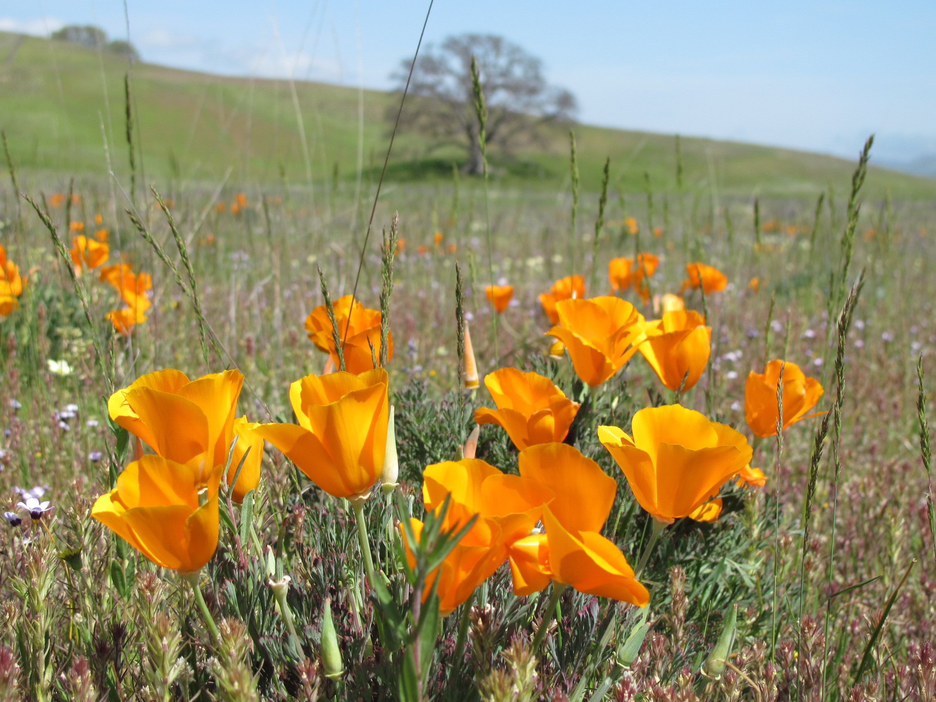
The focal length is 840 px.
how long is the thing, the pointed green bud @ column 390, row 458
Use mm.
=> 31 millimeters.
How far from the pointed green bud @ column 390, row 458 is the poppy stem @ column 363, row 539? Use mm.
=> 37 millimeters.
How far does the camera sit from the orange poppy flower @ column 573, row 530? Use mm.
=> 260 millimeters.
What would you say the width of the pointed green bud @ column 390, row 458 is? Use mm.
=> 5 millimeters.
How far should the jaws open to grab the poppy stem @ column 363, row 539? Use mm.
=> 3 millimeters.
